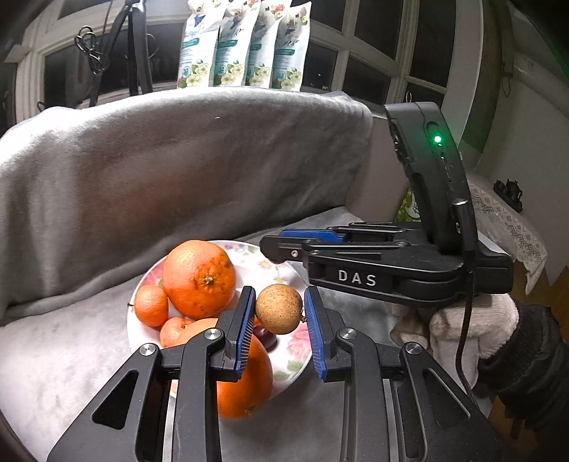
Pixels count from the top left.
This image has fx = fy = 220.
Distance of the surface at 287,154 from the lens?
26.6 centimetres
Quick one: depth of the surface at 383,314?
22.7 centimetres
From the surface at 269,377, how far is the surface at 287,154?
24.4 centimetres
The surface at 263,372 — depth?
11.2 centimetres
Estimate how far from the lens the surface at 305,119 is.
24.6 centimetres
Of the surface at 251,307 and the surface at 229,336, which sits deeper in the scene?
The surface at 251,307
